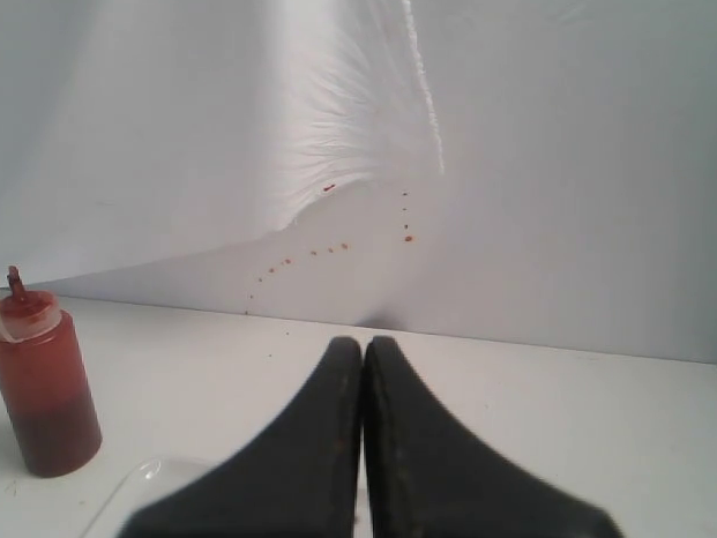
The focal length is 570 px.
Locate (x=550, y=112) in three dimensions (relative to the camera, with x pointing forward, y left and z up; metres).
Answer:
(0.600, -0.202, 0.165)

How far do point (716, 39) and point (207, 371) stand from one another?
2.143 feet

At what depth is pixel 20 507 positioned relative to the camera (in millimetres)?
529

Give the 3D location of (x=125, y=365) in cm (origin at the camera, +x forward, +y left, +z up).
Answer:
(73.3, 29.8, -12.3)

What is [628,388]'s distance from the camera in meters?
0.675

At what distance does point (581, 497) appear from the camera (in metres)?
0.536

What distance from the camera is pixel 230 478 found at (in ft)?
0.216

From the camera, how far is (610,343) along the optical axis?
2.372 ft

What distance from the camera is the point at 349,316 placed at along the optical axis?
0.797 meters

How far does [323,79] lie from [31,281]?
53.2cm

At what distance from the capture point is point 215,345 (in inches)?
30.34

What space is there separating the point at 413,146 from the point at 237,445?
0.373 m

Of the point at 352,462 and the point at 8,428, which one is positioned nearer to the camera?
the point at 352,462

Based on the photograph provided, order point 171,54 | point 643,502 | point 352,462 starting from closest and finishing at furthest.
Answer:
point 352,462
point 643,502
point 171,54

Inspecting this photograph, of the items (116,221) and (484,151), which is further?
(116,221)

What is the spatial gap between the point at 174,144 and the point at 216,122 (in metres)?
0.066

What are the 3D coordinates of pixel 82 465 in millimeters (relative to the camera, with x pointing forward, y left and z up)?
(573, 273, -195)

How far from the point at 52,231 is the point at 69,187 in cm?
8.0

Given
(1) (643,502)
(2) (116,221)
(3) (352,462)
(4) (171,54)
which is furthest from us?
(2) (116,221)

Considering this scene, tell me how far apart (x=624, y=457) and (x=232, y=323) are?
0.516 m

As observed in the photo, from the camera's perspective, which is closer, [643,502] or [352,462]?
[352,462]

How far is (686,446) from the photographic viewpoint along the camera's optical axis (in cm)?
59.0

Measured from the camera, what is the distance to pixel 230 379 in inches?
27.64
